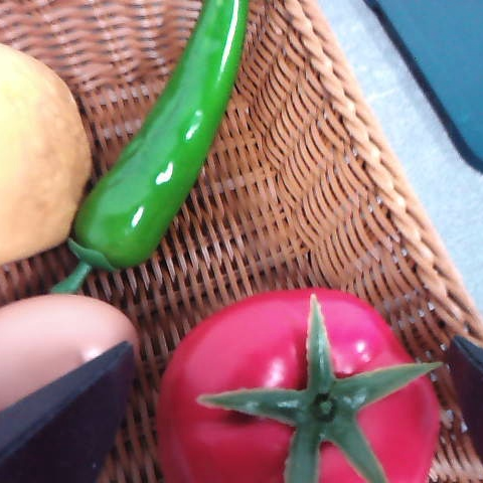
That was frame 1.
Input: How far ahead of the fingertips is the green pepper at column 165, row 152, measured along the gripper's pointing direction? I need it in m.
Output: The green pepper at column 165, row 152 is 0.083 meters ahead.
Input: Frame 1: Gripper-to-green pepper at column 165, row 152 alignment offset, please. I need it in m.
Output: 0.053 meters to the left and 0.040 meters up in the gripper's own frame.
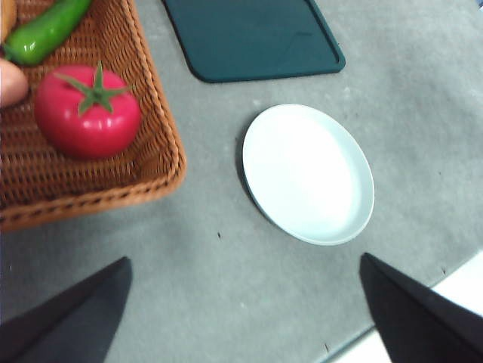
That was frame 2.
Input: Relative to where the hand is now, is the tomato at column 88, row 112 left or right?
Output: From what I can see, left.
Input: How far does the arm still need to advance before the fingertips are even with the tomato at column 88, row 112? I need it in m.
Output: Still 0.170 meters.
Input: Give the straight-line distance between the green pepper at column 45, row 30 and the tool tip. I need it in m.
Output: Roughly 0.330 meters.
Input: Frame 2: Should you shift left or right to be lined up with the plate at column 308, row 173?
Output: That's right.
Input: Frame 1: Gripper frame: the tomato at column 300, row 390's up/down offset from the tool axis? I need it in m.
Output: 0.007 meters down relative to the gripper axis.
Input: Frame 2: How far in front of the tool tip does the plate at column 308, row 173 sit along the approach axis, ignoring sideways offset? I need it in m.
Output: Looks like 0.307 meters.
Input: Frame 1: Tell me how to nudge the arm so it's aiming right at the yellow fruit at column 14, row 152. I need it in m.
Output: Approximately 0.097 meters to the left and 0.045 meters up.
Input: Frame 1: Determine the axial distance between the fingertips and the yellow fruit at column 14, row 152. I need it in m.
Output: The yellow fruit at column 14, row 152: 0.053 meters.
